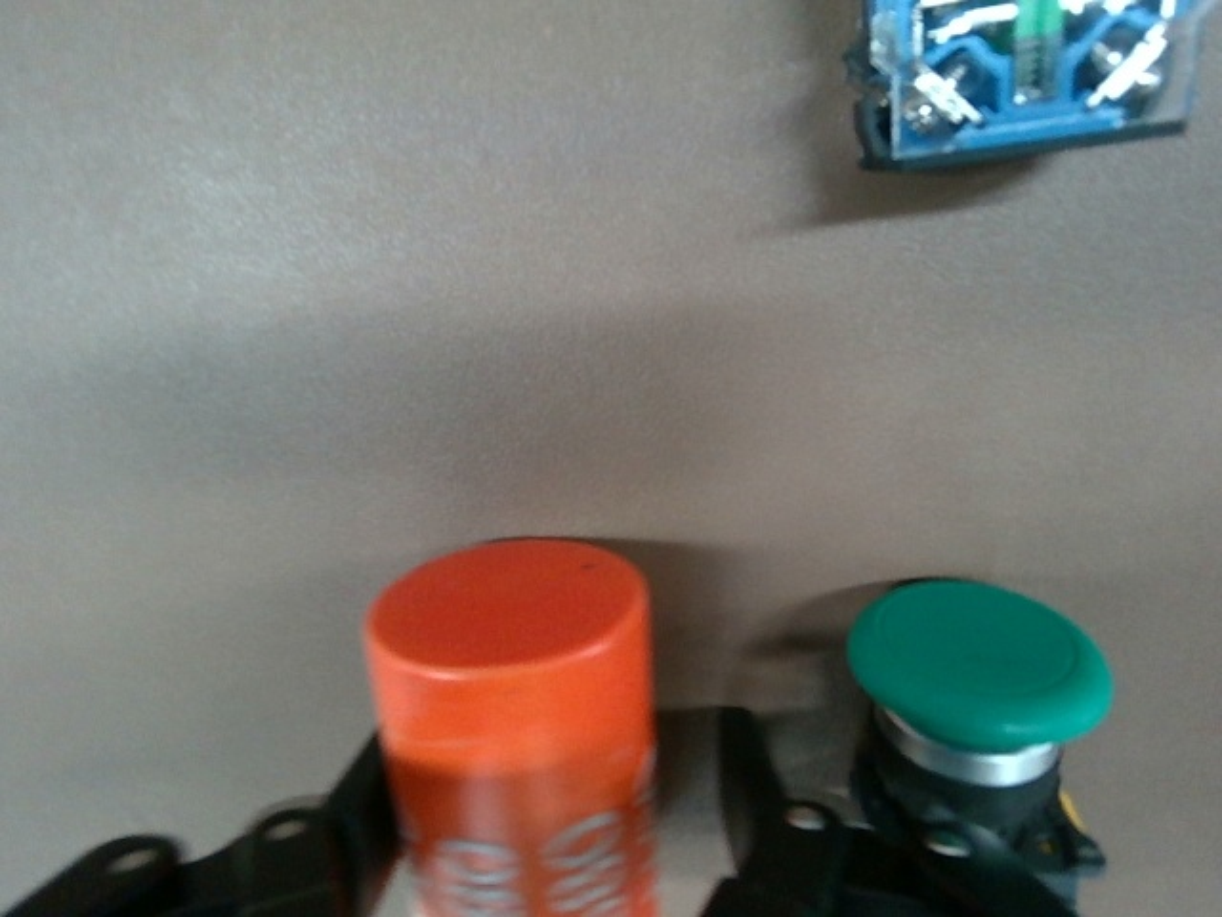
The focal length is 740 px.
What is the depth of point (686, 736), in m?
0.150
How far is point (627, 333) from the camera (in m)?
0.125
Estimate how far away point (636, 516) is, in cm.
13.6
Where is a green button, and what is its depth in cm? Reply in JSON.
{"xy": [974, 663], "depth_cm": 11.5}
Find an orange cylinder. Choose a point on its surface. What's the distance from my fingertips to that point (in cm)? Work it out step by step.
Where the fingertips would meet: pixel (570, 746), depth ~ 16.4 cm
Orange cylinder: pixel (506, 648), depth ~ 10.5 cm
Forward = object depth - fingertip depth = 10.5 - 16.4 = -5.9 cm
Right of the fingertips ~ -0.5 cm
Down from the fingertips ~ -3.6 cm
Distance = sqrt(forward**2 + right**2 + down**2) = sqrt((-5.9)**2 + (-0.5)**2 + (-3.6)**2) = 6.9 cm
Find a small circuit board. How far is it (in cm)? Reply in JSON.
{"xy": [965, 81], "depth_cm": 8.6}
